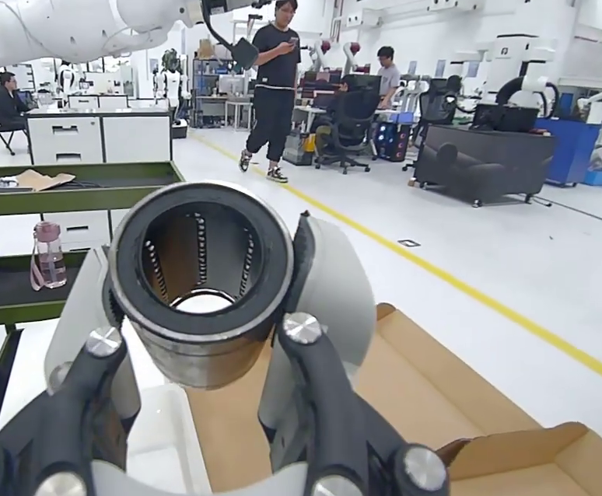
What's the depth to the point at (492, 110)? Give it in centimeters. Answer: 351.1 centimeters.
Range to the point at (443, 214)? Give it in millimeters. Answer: 3277 millimeters.
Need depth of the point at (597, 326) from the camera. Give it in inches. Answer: 78.1 inches.
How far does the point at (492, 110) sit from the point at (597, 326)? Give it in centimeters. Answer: 219.2 centimeters.
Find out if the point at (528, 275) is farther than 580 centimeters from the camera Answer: No.
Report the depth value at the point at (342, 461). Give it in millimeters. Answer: 67 millimeters.
